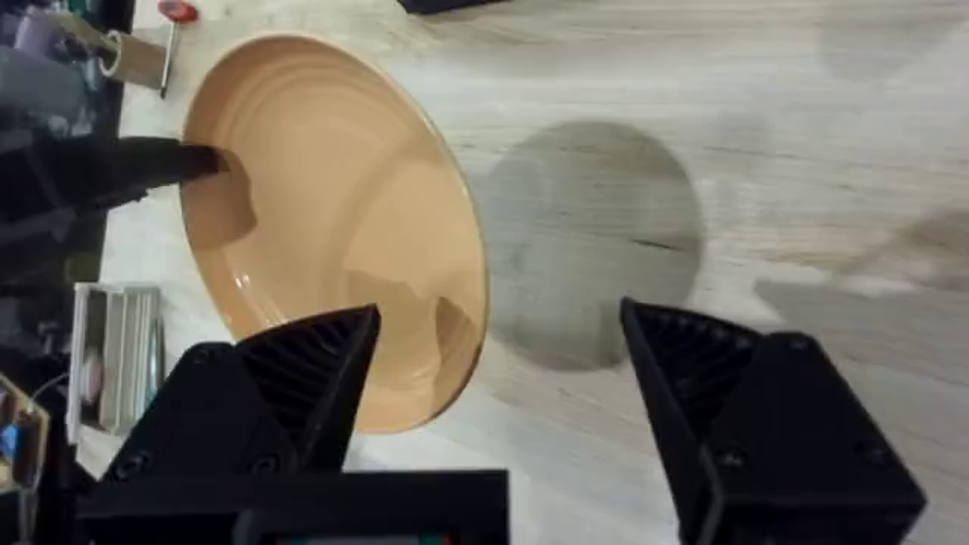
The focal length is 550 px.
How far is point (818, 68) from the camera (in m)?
0.32
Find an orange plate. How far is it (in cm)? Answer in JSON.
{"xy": [330, 227], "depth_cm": 25.3}
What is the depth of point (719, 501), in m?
0.14
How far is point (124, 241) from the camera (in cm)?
77.8
